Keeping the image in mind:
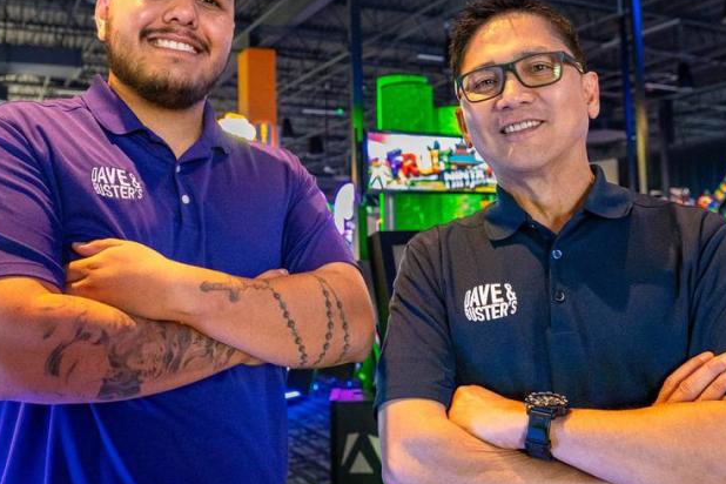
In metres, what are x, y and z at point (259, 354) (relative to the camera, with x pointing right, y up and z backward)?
(-0.17, -0.19, -1.23)

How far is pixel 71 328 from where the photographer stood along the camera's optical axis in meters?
1.09

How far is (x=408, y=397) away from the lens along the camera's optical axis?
54.4 inches

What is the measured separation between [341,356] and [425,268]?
27 cm

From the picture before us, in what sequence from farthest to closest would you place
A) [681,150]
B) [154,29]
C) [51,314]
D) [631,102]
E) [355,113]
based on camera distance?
[681,150] > [631,102] > [355,113] > [154,29] > [51,314]

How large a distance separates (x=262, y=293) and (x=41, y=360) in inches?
14.1

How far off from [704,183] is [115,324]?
22794 mm

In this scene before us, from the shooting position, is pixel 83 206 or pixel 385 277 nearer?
pixel 83 206

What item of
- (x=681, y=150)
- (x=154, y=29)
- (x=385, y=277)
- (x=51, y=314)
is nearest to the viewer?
(x=51, y=314)

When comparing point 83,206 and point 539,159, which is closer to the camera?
point 83,206

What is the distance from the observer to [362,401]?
13.1 feet

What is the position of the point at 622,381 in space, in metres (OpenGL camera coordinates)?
(0.45, -0.24, -1.32)

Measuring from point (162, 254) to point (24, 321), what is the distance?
246 mm

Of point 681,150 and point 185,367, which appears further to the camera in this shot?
point 681,150

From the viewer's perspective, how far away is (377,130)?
3.83 metres

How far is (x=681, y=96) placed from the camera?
17183 mm

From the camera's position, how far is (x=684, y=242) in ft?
4.52

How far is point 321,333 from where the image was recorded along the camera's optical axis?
132cm

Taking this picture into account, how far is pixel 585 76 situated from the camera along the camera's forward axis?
1518 millimetres

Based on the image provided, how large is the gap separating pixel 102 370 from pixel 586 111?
41.2 inches

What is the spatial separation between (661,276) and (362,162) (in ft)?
8.30

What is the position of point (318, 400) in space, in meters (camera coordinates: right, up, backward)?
(-0.50, -1.78, -8.43)

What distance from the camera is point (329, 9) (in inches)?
480
